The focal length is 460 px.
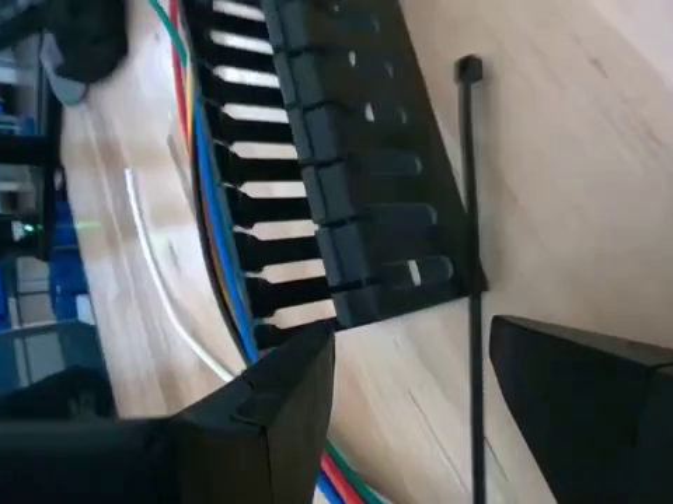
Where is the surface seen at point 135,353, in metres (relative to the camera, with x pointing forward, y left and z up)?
(0.433, 0.185, -0.094)

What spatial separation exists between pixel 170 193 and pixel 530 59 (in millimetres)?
269

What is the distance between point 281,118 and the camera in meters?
0.204

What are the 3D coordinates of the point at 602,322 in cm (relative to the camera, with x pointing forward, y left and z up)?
(10.0, -6.2, -1.6)

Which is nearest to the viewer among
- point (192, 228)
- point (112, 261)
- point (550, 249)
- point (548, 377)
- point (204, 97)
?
point (548, 377)

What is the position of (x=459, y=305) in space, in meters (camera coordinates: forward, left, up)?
(0.132, -0.036, -0.016)

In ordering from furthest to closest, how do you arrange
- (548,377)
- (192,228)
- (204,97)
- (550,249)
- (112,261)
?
1. (112,261)
2. (192,228)
3. (204,97)
4. (550,249)
5. (548,377)

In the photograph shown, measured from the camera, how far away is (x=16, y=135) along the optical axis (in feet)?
2.181

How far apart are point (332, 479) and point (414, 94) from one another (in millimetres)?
136

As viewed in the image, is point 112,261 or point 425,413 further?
point 112,261

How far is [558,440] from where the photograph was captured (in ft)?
0.258

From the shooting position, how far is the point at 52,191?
2.357 ft

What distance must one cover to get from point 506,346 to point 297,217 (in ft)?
0.252

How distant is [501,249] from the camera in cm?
12.0

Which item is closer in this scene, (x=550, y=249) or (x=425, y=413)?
(x=550, y=249)

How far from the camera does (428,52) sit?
5.30 inches

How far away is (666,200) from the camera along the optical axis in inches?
3.46

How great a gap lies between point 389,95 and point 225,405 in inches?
3.70

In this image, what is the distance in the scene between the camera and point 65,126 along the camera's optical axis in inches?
25.04

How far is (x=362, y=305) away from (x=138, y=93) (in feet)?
1.091

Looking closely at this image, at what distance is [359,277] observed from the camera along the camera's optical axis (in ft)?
0.355

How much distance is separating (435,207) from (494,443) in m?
0.069

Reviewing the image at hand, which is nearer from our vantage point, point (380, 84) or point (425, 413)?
point (380, 84)
